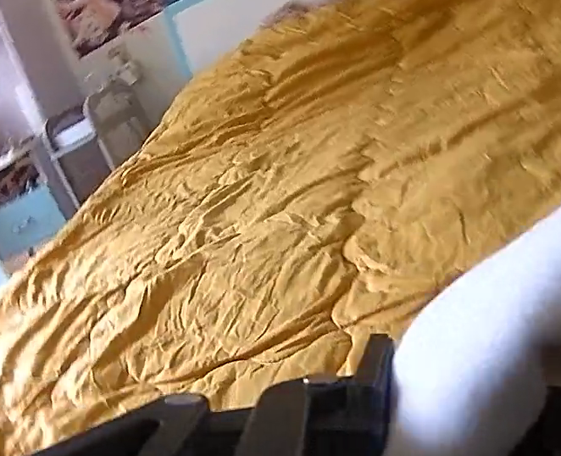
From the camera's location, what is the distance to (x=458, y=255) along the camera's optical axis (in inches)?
20.41

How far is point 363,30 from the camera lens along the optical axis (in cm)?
158.9

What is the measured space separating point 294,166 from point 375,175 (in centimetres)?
29.9

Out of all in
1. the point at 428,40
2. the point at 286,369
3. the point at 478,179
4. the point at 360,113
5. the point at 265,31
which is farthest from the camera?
the point at 265,31

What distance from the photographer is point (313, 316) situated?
0.553m

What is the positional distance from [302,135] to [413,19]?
532 mm

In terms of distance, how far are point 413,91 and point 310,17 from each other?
0.585 metres

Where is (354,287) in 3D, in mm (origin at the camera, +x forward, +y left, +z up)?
(564, -65, -53)

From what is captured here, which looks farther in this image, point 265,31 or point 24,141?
point 24,141

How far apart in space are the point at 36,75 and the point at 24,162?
1.021 feet

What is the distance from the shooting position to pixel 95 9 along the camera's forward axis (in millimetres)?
2204

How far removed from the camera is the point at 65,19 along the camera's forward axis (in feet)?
7.384

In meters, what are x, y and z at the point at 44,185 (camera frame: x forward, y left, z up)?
(2.068, 0.815, 0.136)

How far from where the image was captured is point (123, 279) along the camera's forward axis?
91.3 centimetres

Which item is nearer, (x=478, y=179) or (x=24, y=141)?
(x=478, y=179)

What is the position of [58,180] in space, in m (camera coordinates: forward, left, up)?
(2.040, 0.753, 0.148)

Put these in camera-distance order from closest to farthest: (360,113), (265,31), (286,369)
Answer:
(286,369) < (360,113) < (265,31)

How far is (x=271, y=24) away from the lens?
1936 millimetres

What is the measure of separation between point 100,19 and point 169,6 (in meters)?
0.301

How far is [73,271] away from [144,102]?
4.262 feet

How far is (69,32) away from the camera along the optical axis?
2.269 meters

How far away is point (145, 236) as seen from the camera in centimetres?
110.1
